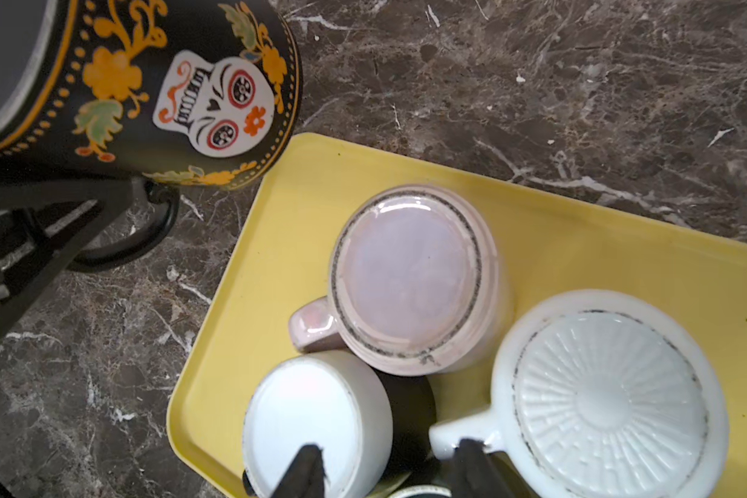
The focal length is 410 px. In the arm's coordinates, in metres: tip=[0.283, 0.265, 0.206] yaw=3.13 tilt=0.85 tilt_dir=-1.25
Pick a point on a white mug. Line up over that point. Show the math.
White mug: at (415, 306)
Where the gripper would land: (466, 419)
Offset right in the image ≈ -0.013 m
Offset up in the image ≈ 0.046 m
Image right, in the arm's axes = (cos(yaw), sin(yaw)) = (cos(3.13), sin(3.13)) = (-1.000, 0.012)
Image up, in the arm's axes = (-sin(yaw), cos(yaw)) = (-0.012, -1.000)
Move = offset right · image right + offset up · image up = -0.013 · (-1.000, 0.012) + 0.046 · (-0.012, -1.000) = (0.012, -0.046) m
Goal = tip + move = (0.283, 0.265) + (0.012, -0.046) = (0.295, 0.219) m
Length of the move = √(0.012² + (-0.046)²) = 0.048 m
Lined up before moving (within 0.02 m)? 0.048 ≥ 0.02, so no
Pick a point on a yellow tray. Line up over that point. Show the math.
Yellow tray: at (734, 293)
Where the gripper would land: (466, 419)
Offset right in the image ≈ 0.146 m
Offset up in the image ≈ 0.060 m
Image right, in the arm's axes = (cos(yaw), sin(yaw)) = (cos(3.13), sin(3.13)) = (-1.000, 0.012)
Image up, in the arm's axes = (-sin(yaw), cos(yaw)) = (-0.012, -1.000)
Move = offset right · image right + offset up · image up = 0.146 · (-1.000, 0.012) + 0.060 · (-0.012, -1.000) = (-0.147, -0.058) m
Goal = tip + move = (0.283, 0.265) + (-0.147, -0.058) = (0.136, 0.207) m
Length of the move = √((-0.147)² + (-0.058)²) = 0.158 m
Lined up before moving (within 0.02 m)? 0.158 ≥ 0.02, so no
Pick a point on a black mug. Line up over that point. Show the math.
Black mug: at (93, 51)
Where the gripper would land: (466, 419)
Offset right in the image ≈ -0.081 m
Offset up in the image ≈ 0.107 m
Image right, in the arm's axes = (cos(yaw), sin(yaw)) = (cos(3.13), sin(3.13)) = (-1.000, 0.012)
Image up, in the arm's axes = (-sin(yaw), cos(yaw)) = (-0.012, -1.000)
Move = offset right · image right + offset up · image up = -0.081 · (-1.000, 0.012) + 0.107 · (-0.012, -1.000) = (0.080, -0.108) m
Goal = tip + move = (0.283, 0.265) + (0.080, -0.108) = (0.363, 0.157) m
Length of the move = √(0.080² + (-0.108)²) = 0.134 m
Lined up before moving (within 0.02 m)? 0.134 ≥ 0.02, so no
